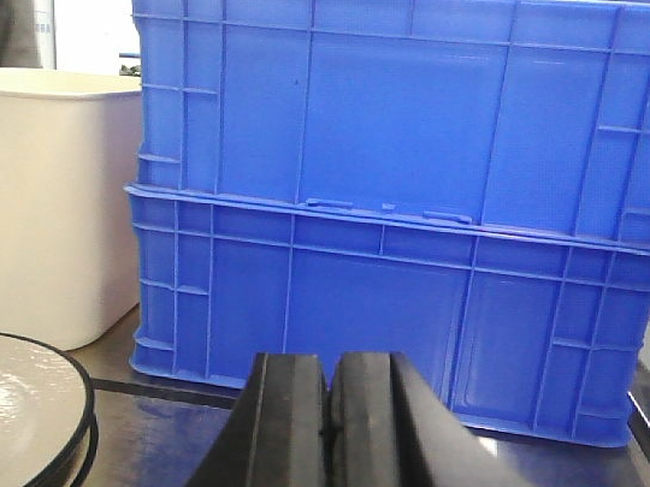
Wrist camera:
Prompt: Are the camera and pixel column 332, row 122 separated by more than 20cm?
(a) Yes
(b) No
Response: (a)

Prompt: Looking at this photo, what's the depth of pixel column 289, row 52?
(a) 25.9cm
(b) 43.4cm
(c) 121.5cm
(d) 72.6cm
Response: (b)

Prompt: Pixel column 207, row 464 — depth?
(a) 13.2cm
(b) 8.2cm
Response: (b)

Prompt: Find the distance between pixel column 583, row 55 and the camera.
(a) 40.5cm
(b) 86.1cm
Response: (a)

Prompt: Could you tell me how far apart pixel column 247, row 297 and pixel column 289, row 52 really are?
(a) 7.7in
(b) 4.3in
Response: (a)

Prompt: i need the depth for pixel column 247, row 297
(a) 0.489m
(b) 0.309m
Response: (a)

